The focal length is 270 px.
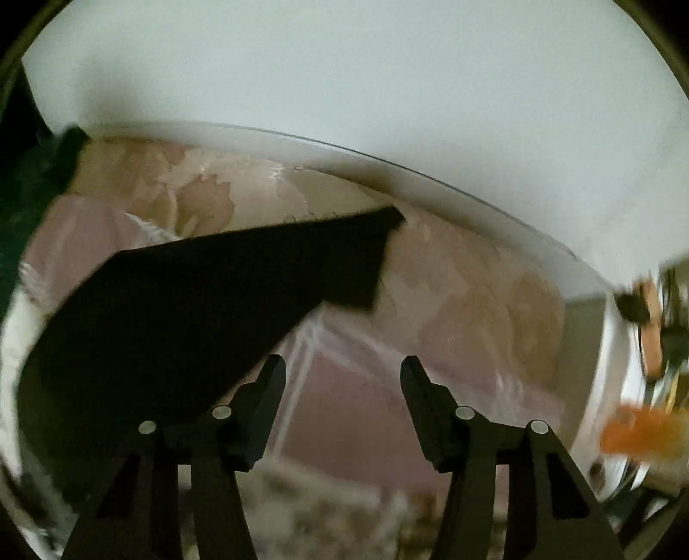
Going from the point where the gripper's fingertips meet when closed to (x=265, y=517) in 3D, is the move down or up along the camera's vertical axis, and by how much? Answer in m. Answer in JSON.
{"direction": "down", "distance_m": 0.113}

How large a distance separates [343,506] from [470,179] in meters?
0.261

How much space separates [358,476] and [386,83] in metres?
0.257

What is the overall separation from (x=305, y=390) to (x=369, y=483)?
0.075 m

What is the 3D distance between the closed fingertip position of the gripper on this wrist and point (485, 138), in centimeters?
18.2

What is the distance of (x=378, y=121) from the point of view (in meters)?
0.172

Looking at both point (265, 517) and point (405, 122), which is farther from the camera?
point (405, 122)

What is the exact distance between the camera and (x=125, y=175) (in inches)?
7.21

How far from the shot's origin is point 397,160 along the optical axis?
20.1 cm

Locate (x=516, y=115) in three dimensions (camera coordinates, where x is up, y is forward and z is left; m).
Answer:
(0.124, 0.131, -0.119)

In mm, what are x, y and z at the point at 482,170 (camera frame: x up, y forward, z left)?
(98, 182, -110)

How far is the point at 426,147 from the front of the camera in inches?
7.15

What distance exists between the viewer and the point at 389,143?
0.188m

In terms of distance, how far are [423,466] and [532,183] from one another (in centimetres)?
22.9

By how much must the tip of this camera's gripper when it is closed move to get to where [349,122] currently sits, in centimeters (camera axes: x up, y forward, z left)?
(16.6, 5.0, -0.2)

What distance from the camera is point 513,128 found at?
0.140 m

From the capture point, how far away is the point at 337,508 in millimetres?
136

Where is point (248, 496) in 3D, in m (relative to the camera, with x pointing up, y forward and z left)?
(-0.131, 0.131, 0.062)

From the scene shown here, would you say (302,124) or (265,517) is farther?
(302,124)

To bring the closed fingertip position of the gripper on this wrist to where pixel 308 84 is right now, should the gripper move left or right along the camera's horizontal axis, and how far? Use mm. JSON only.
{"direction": "left", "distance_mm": 28}

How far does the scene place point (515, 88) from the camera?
0.113m

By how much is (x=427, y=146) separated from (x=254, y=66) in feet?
0.481

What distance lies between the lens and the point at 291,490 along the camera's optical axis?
0.446 ft

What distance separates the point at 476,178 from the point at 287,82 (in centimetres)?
16.7

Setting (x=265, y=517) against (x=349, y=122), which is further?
(x=349, y=122)
